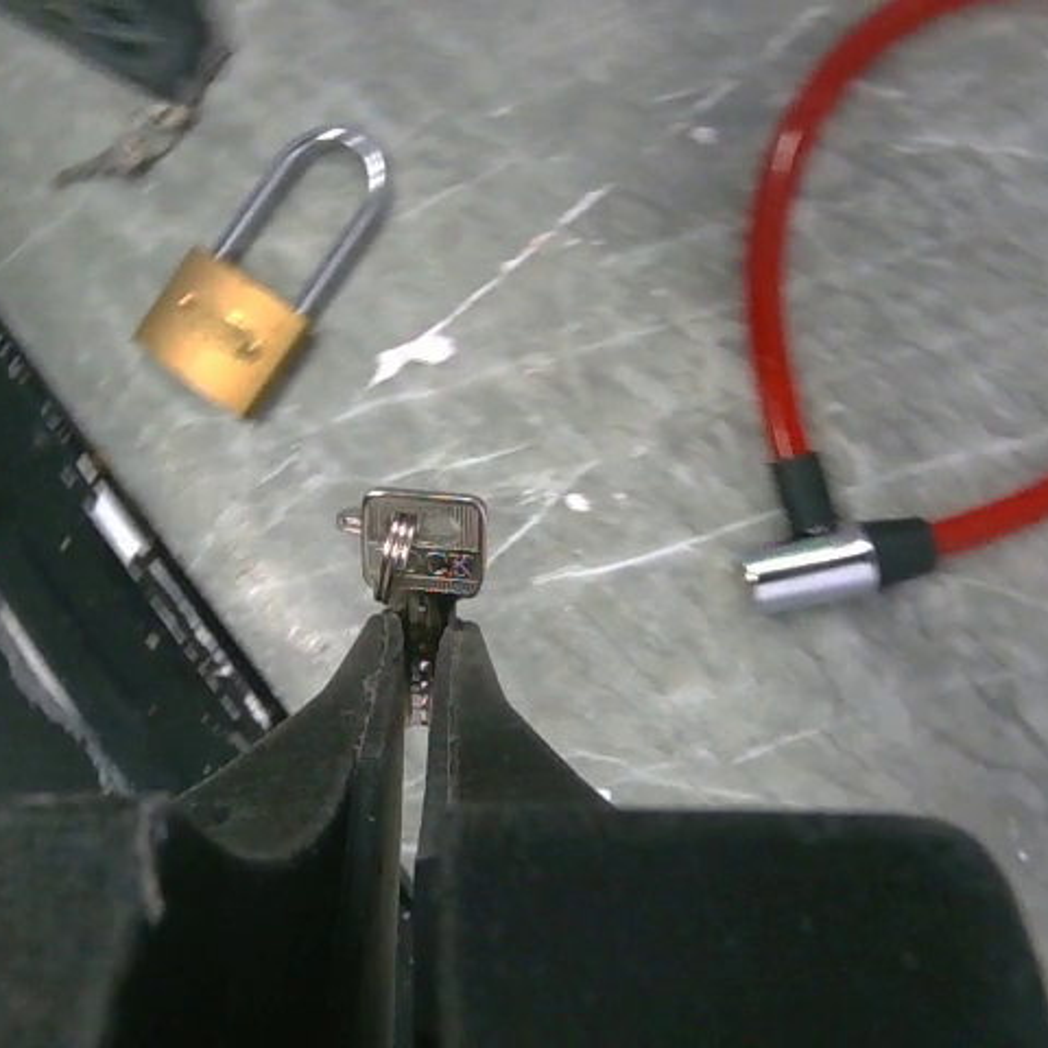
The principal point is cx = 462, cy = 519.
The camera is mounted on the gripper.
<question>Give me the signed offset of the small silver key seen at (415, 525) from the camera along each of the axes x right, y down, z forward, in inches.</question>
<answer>(-0.3, 0.0, 5.8)</answer>
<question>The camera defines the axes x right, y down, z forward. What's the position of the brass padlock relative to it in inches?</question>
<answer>(-3.5, -2.8, 14.0)</answer>
